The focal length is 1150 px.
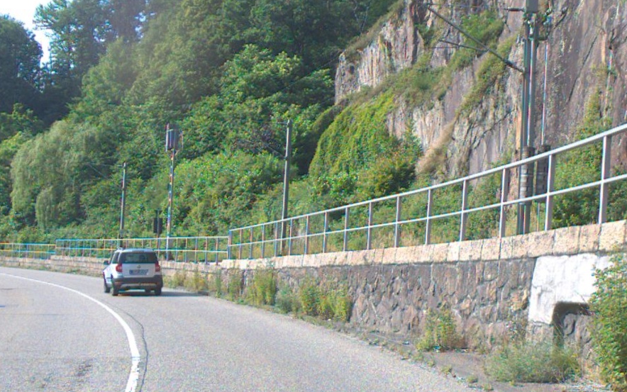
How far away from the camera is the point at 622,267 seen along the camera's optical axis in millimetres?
11402

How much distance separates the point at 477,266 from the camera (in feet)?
58.2

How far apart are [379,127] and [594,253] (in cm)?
4415

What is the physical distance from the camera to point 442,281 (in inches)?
765

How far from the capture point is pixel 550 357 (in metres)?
13.2

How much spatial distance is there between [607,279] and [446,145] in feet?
130

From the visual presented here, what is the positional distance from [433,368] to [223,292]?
25859 mm

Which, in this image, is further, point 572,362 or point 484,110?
point 484,110

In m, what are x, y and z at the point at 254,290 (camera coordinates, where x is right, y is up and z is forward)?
(-1.73, -2.70, 33.95)

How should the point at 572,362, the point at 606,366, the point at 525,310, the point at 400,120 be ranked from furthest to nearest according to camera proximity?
the point at 400,120
the point at 525,310
the point at 572,362
the point at 606,366

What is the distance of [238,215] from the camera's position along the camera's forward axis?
2998 inches

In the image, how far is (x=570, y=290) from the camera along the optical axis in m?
13.5

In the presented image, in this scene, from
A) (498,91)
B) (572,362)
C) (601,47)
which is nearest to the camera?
(572,362)

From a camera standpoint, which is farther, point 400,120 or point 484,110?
point 400,120

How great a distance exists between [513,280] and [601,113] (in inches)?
853

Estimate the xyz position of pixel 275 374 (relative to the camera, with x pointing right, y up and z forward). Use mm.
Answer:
(-503, -2261, 15125)

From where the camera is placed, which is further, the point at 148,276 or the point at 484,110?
the point at 484,110

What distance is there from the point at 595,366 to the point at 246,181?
64969mm

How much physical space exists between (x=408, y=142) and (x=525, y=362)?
40.9 m

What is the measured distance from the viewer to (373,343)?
65.5 ft

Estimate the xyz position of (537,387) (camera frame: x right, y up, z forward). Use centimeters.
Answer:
(250, -203, 1262)

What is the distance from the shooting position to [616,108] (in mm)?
34344

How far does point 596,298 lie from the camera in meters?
11.2
